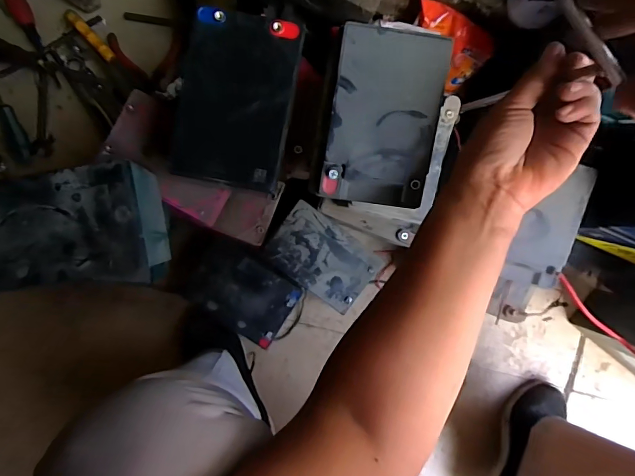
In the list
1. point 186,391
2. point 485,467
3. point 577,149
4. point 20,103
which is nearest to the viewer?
point 186,391

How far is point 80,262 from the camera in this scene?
0.310 meters

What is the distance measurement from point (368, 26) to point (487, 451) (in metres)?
0.674

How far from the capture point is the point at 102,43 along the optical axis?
56.6 cm

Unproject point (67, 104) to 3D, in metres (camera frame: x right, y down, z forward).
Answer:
(-0.408, -0.217, 0.583)

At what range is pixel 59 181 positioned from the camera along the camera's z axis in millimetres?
308

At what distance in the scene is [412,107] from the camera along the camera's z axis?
1.115ft

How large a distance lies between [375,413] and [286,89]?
0.871 ft

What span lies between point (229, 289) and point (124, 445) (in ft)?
1.033

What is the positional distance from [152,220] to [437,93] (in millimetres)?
286

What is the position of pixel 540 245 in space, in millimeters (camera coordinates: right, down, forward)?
(255, 8, 477)

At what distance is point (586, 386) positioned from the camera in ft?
2.347

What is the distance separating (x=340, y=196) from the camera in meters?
0.355

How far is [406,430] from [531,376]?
54.0 centimetres

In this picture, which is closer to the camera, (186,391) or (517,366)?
(186,391)

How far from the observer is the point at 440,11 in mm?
553

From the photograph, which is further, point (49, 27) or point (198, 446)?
point (49, 27)

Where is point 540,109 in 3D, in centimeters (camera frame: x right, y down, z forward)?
(16.9, -10.0, 31.6)

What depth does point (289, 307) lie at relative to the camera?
0.530 meters

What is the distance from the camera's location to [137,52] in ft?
2.012

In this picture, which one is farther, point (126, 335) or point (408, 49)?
point (126, 335)

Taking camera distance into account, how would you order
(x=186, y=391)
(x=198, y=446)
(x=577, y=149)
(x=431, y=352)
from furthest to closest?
1. (x=577, y=149)
2. (x=431, y=352)
3. (x=186, y=391)
4. (x=198, y=446)

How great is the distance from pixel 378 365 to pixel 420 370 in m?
0.028
